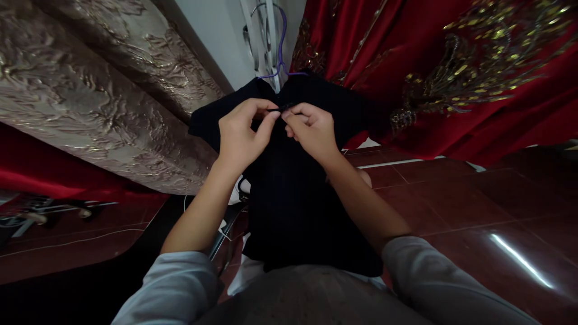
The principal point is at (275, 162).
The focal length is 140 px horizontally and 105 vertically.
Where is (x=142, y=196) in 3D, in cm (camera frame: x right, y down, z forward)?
(-56.2, 19.1, 60.2)

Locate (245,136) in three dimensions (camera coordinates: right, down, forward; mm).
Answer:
(-41, -44, 188)

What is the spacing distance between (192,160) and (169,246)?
30.7 centimetres

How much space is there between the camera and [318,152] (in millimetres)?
221

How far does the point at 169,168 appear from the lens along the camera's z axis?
0.403m

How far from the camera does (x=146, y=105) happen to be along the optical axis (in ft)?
1.010

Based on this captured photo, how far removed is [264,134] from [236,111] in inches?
2.07

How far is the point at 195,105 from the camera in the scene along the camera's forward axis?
401 mm

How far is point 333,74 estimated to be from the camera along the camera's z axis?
412 millimetres

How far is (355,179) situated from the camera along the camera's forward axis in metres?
0.227

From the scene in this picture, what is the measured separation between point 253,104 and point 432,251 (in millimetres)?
368

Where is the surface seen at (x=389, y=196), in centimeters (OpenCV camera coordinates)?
(94.9, 38.3, 120.6)

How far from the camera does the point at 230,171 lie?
8.43 inches

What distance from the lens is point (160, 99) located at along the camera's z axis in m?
0.380

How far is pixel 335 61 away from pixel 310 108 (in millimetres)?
325

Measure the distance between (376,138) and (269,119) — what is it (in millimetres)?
310

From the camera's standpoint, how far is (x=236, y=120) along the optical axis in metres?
0.178

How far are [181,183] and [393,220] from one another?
568 millimetres
